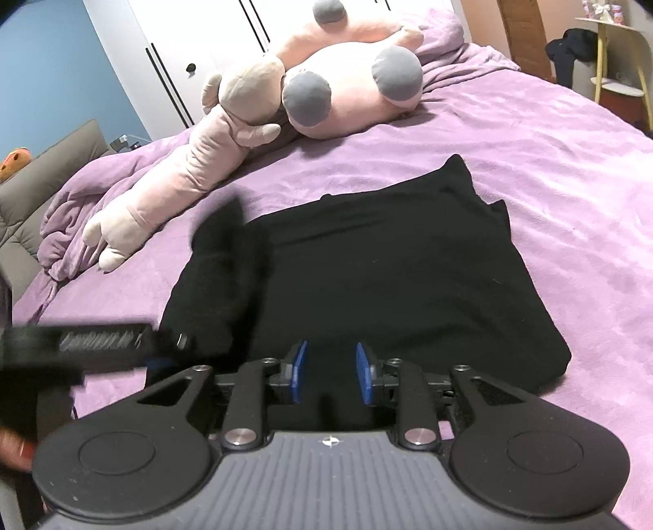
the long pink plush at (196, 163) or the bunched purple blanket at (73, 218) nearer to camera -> The long pink plush is closer to the camera.
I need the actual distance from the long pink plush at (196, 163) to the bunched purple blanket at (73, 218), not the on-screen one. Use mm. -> About 601 millimetres apart.
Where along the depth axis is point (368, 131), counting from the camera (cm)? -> It's 53.3 centimetres away.
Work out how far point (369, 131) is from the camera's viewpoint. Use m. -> Depth: 0.529 metres.
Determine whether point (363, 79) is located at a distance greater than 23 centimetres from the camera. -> Yes
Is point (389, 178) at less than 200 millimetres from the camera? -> No
